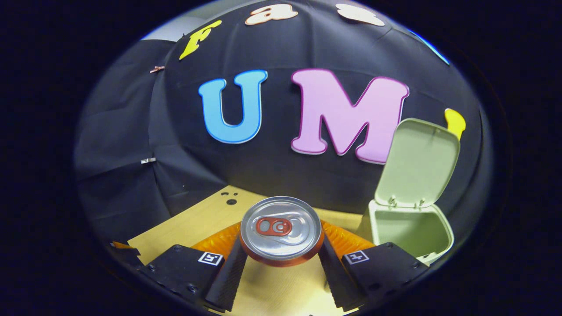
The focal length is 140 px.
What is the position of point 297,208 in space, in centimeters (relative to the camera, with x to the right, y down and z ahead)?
(1.1, 3.5, 9.0)

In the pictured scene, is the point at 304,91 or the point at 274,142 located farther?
the point at 274,142

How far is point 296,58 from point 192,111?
50.6 cm

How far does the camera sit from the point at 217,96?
441 mm

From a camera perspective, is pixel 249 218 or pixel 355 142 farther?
pixel 355 142

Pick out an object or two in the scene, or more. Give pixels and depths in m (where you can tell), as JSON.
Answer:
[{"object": "can", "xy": [281, 230], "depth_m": 0.078}, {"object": "bin", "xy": [410, 228]}]

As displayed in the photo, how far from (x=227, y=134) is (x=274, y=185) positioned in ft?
1.040

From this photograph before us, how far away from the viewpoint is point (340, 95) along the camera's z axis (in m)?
0.322

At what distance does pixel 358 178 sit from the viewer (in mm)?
429

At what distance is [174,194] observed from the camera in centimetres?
68.7

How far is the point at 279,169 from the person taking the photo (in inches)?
21.36

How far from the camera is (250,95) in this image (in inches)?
16.14

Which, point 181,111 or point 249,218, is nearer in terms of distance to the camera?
point 249,218

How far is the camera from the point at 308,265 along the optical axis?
321 mm

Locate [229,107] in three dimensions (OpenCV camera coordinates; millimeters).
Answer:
(-188, -230, 456)

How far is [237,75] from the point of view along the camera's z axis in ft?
1.257

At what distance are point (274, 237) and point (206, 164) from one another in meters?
0.753

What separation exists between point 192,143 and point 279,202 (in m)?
0.725
